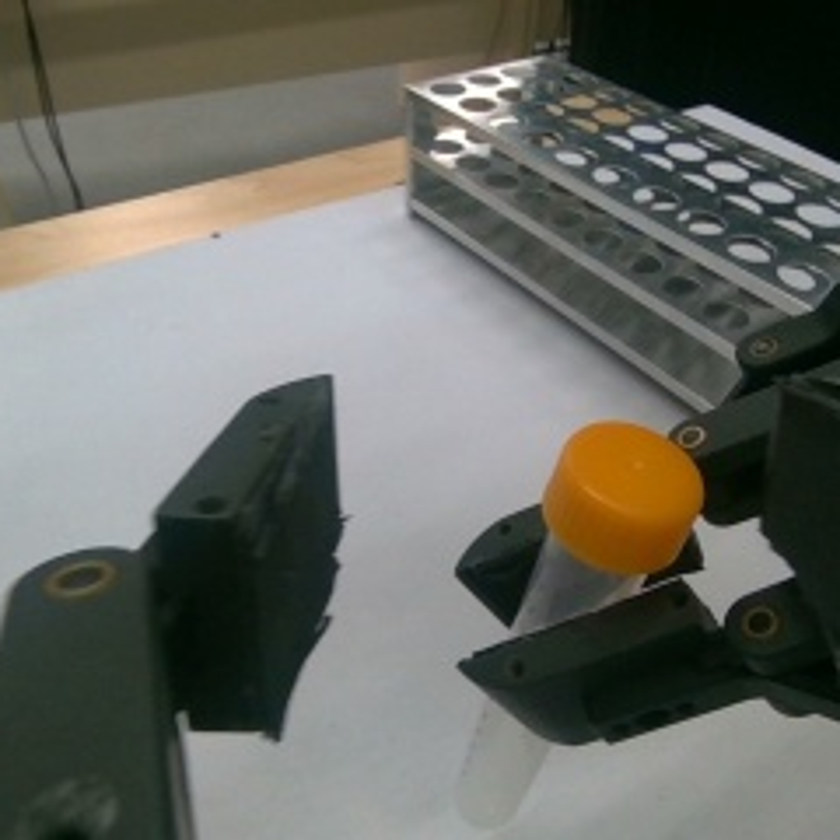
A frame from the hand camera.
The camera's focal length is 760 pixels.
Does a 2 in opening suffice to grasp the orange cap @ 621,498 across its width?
Yep.
